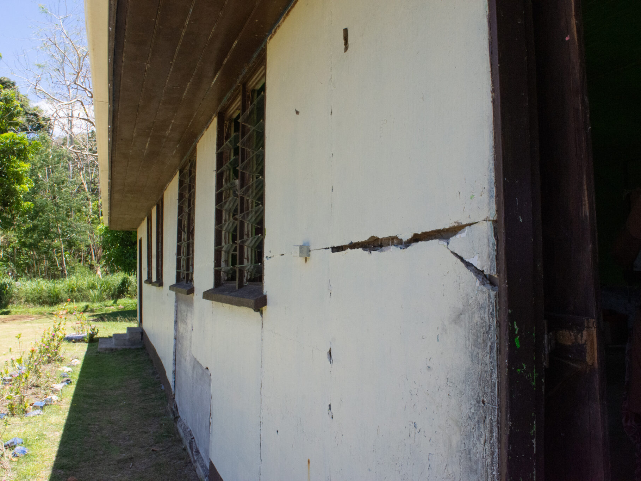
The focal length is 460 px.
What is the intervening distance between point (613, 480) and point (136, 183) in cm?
717

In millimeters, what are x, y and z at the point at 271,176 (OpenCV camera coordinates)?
(-294, -384, 2759)

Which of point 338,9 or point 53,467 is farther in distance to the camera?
point 53,467

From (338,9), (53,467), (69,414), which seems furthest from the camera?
(69,414)

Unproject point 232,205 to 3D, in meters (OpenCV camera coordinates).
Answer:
(-0.72, -0.28, 3.77)

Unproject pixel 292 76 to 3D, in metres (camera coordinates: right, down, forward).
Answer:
(-0.15, -0.88, 2.48)

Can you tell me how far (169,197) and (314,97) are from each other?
5739 mm

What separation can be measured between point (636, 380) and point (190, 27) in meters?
2.86

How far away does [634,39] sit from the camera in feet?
9.36

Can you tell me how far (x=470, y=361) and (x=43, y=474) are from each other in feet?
14.8

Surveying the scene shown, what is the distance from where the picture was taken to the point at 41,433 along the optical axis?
5.13m

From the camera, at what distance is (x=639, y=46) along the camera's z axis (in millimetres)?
2950

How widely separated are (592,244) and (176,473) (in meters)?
4.39

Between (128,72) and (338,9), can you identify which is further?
(128,72)

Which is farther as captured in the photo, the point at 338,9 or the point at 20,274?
the point at 20,274

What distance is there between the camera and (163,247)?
814 centimetres

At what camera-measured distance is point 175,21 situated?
2.71 m

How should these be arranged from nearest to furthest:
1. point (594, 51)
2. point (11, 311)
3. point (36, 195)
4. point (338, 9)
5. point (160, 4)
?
point (338, 9) < point (160, 4) < point (594, 51) < point (11, 311) < point (36, 195)

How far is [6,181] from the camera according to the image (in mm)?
15999

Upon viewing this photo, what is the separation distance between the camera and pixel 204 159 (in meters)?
4.78

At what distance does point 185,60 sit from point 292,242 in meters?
1.69

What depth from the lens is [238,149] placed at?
4.00 metres

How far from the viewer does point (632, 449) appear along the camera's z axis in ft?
9.20
